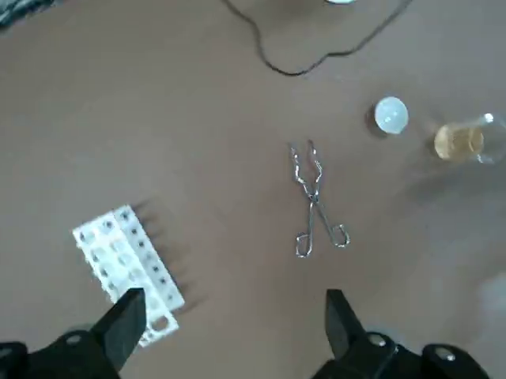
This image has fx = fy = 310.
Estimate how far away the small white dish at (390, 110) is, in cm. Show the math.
Real size ~ 7.2 cm
Edges: (378, 102), (404, 128)
Size in the image = sqrt((404 - 378)**2 + (128 - 102)**2) = 37 px
Distance from the camera = focal length * real size / size in the image = 310 * 7.2 / 37 = 60.3 cm
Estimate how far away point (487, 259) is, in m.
0.67
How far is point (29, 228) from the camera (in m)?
0.56
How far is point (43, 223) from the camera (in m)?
0.56
